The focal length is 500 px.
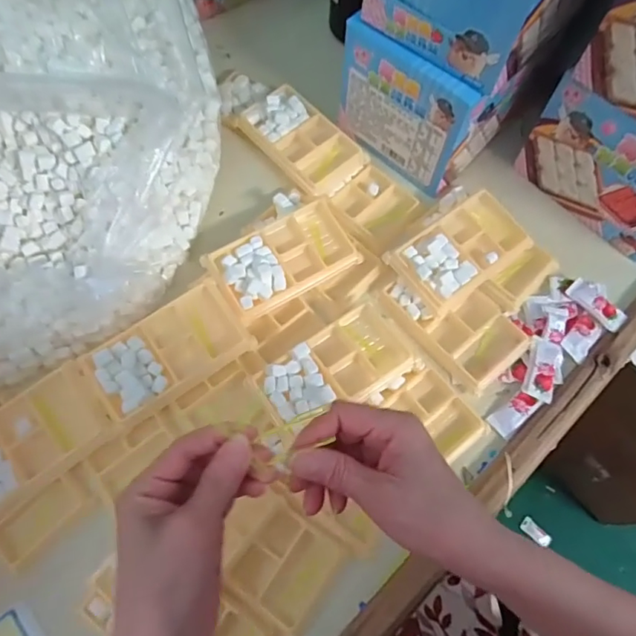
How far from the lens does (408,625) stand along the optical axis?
0.42 m

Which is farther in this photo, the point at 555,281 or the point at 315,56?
the point at 315,56

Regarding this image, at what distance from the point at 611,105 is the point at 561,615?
39.6cm

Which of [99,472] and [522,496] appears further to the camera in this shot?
[522,496]

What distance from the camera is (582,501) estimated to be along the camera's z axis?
1.01m

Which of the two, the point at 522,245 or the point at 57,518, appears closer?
the point at 57,518

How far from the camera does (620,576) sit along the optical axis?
0.98 metres

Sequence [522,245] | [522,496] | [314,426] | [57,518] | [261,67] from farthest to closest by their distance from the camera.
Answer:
[522,496] → [261,67] → [522,245] → [57,518] → [314,426]

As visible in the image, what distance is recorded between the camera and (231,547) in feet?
1.27

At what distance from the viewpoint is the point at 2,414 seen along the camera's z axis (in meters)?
0.42

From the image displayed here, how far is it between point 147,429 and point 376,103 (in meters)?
0.38

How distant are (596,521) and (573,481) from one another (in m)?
0.10

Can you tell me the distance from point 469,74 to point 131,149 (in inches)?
11.98

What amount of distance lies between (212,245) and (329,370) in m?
0.19

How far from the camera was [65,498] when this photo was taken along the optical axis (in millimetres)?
410

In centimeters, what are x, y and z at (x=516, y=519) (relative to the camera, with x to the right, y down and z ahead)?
(39.5, 40.1, 99.9)

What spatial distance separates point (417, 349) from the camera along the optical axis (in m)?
0.48

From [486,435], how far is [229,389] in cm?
23.0

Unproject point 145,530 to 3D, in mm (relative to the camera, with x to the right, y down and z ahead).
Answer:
(-88, 108, 256)

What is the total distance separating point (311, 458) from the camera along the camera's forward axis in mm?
286

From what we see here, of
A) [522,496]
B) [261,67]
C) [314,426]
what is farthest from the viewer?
[522,496]

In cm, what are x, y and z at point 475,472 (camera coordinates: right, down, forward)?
(13.6, 13.4, 43.4)

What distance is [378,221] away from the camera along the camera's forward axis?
522 mm
